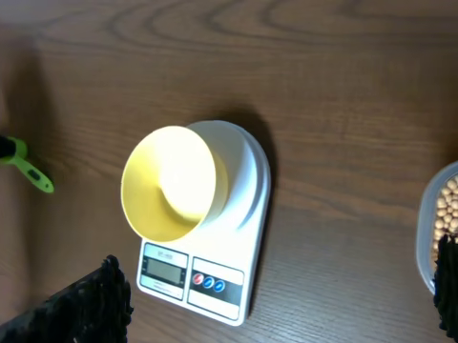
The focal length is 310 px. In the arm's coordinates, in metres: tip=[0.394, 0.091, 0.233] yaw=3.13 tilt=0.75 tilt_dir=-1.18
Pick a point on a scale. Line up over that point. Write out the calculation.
Scale: pixel (232, 277)
Spot straight below the gripper: (354, 260)
Offset right in the image ~ -0.128 m
Offset up in the image ~ -0.019 m
Image right, in the arm's axes = (cos(yaw), sin(yaw)) = (cos(3.13), sin(3.13)) = (-1.000, 0.012)
Image up, in the arm's axes = (-sin(yaw), cos(yaw)) = (-0.012, -1.000)
Move = offset right * image right + offset up * image up = -0.128 * (-1.000, 0.012) + (-0.019) * (-0.012, -1.000) = (0.128, 0.017) m
New position = tip + move = (0.394, 0.091) + (0.128, 0.017) = (0.522, 0.108) m
Length of the move = sqrt(0.128**2 + 0.017**2) = 0.129 m
Lined up already (within 0.02 m)? 0.129 >= 0.02, so no
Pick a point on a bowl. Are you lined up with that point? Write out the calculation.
Bowl: pixel (171, 181)
Spot straight below the gripper: (354, 260)
Offset right in the image ~ -0.193 m
Offset up in the image ~ 0.085 m
Image right, in the arm's axes = (cos(yaw), sin(yaw)) = (cos(3.13), sin(3.13)) = (-1.000, 0.012)
Image up, in the arm's axes = (-sin(yaw), cos(yaw)) = (-0.012, -1.000)
Move = offset right * image right + offset up * image up = -0.193 * (-1.000, 0.012) + 0.085 * (-0.012, -1.000) = (0.192, -0.087) m
New position = tip + move = (0.394, 0.091) + (0.192, -0.087) = (0.586, 0.004) m
Length of the move = sqrt(0.192**2 + (-0.087)**2) = 0.211 m
Lined up (within 0.02 m)? 0.211 >= 0.02, so no
